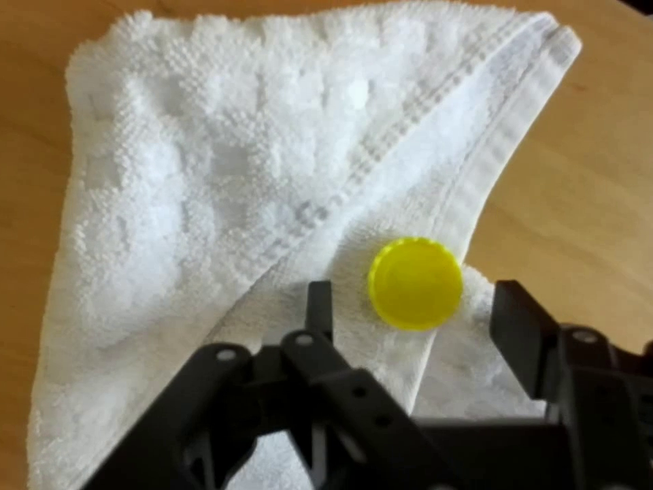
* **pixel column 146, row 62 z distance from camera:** 12.0 centimeters.
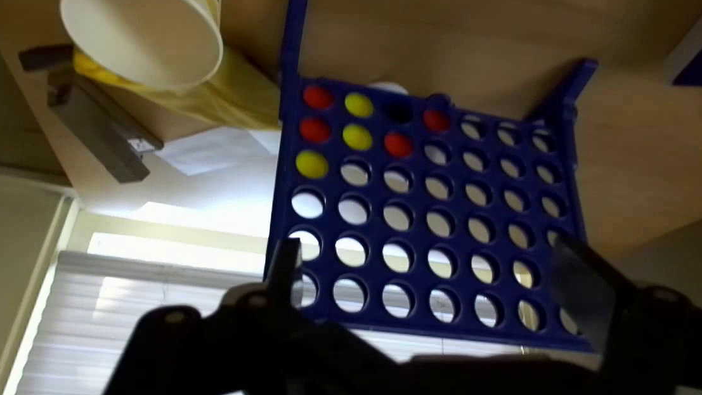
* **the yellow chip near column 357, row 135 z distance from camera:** 36.8 centimeters.
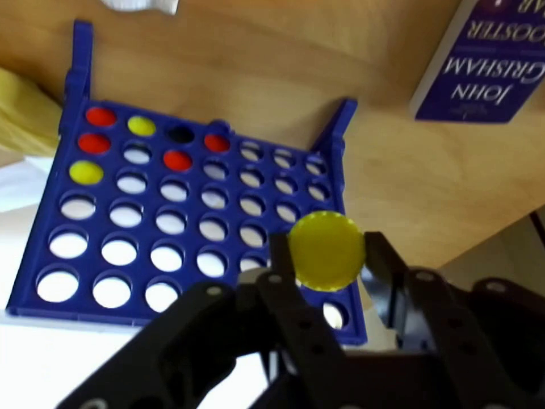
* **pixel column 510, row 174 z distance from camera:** 54.3 centimeters.
